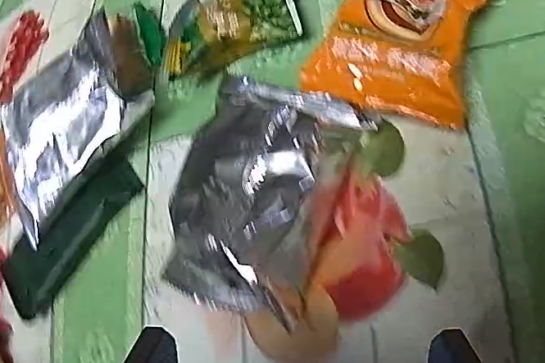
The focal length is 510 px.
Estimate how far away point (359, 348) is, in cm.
16.7
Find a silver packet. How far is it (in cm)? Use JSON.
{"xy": [242, 206], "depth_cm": 17.6}
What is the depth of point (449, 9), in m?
0.17
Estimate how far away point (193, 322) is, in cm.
19.3
